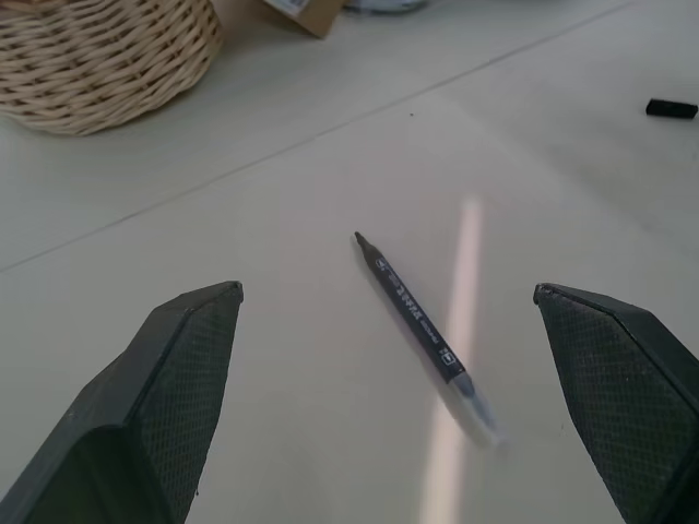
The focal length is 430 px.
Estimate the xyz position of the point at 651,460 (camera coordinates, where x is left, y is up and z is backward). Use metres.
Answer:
(-0.046, -0.030, -0.064)

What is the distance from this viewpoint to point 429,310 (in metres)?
0.227

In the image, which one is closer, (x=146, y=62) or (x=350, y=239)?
(x=350, y=239)

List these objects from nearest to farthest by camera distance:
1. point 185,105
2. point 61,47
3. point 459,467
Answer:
point 459,467
point 61,47
point 185,105

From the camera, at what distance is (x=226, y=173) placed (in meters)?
0.301

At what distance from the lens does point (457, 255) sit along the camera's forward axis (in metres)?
0.248

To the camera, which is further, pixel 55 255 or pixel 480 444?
pixel 55 255

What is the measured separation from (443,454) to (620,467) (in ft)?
0.394

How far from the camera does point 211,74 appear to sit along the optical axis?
1.266 feet

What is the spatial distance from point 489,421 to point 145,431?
0.542 feet

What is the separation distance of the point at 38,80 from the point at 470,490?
378 millimetres

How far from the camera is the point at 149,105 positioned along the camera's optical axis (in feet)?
1.127

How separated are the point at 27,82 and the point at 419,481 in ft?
1.203

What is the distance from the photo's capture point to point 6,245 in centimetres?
26.5

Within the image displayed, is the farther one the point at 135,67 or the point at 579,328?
the point at 135,67

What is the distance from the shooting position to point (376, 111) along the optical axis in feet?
1.118

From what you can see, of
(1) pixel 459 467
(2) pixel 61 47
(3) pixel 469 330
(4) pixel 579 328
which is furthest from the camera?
(2) pixel 61 47

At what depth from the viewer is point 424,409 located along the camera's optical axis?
194 mm

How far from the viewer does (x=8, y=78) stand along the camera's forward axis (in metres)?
0.304

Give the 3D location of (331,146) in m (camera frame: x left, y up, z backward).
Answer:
(0.014, 0.085, -0.314)

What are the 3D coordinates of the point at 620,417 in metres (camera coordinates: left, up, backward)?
(-0.046, -0.026, -0.072)

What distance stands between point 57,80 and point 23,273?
5.92 inches

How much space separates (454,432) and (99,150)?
31.5cm
